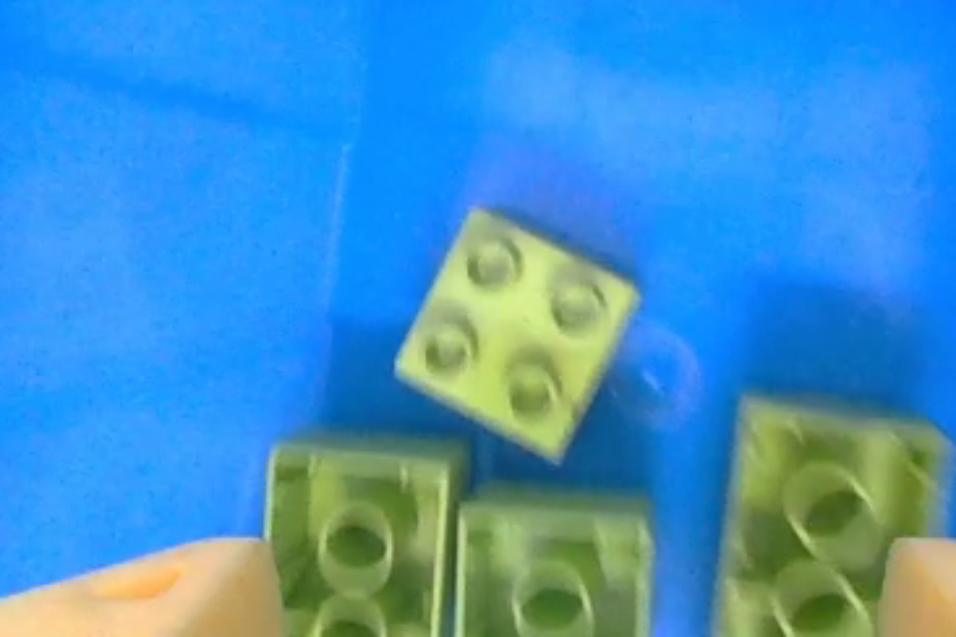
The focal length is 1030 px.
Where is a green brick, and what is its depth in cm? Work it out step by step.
Pixel: (555, 562)
Edge pixels: (459, 606), (649, 613)
Apparent size = √((649 − 459)² + (613 − 606)²) = 190 px
Real size ≈ 3.1 cm
Depth = focal length × real size / apparent size = 1030 × 3.1 / 190 = 16.8 cm
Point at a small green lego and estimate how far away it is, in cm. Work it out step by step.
Pixel: (513, 340)
Edge pixels: (432, 292), (600, 376)
Apparent size = √((600 − 432)² + (376 − 292)²) = 188 px
Real size ≈ 3.2 cm
Depth = focal length × real size / apparent size = 1030 × 3.2 / 188 = 17.5 cm
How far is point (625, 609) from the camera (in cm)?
16.8
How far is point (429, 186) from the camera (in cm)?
19.5
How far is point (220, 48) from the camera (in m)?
0.139
